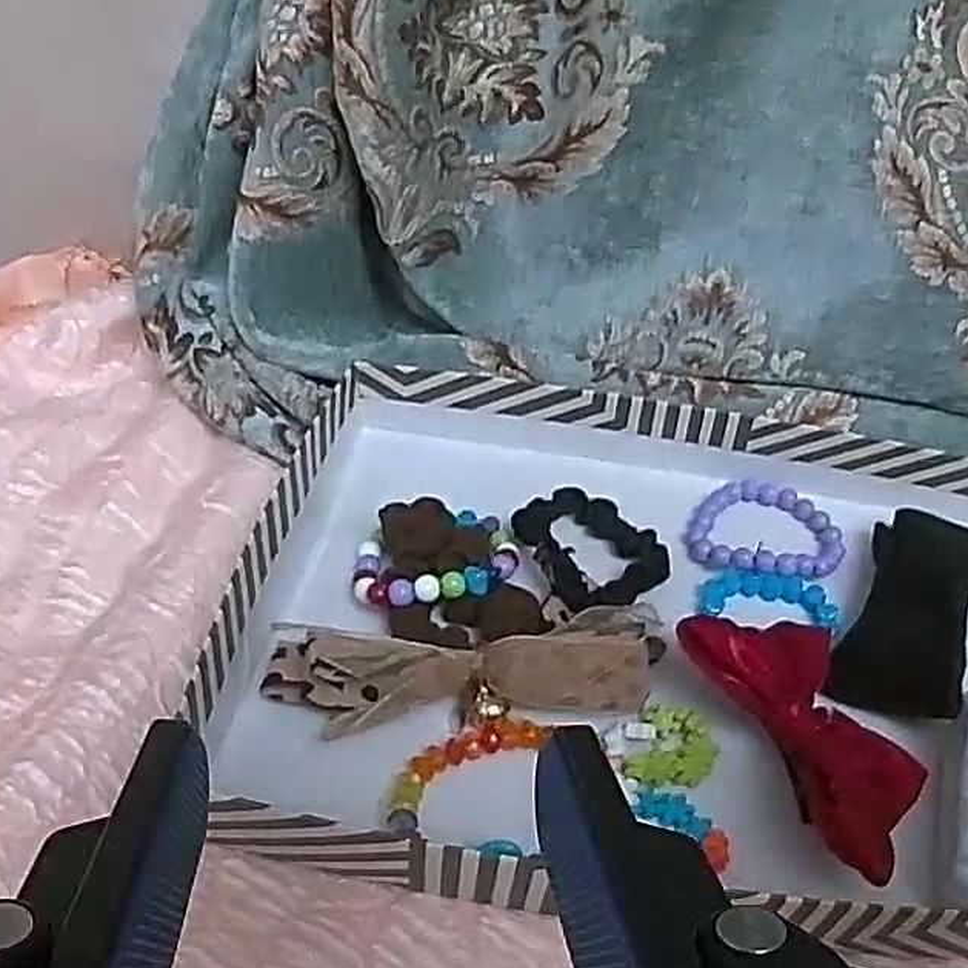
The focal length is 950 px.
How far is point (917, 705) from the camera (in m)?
0.297
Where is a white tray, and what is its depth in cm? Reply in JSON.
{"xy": [399, 433], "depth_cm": 43.9}
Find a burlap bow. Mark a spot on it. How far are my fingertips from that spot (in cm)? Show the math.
Where the fingertips would meet: at (364, 776), depth ≈ 13.1 cm
Burlap bow: at (596, 662), depth ≈ 31.1 cm
Forward = object depth − fingertip depth = 31.1 − 13.1 = 18.0 cm
Right of the fingertips ≈ 7.7 cm
Down from the fingertips ≈ 1.0 cm
Distance = √(forward² + right² + down²) = √(18.0² + 7.7² + 1.0²) = 19.6 cm
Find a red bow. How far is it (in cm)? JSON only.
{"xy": [853, 781], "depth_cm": 27.2}
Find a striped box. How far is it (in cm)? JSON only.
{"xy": [887, 933], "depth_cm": 23.4}
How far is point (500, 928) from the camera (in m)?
0.264
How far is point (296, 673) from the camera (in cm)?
31.9
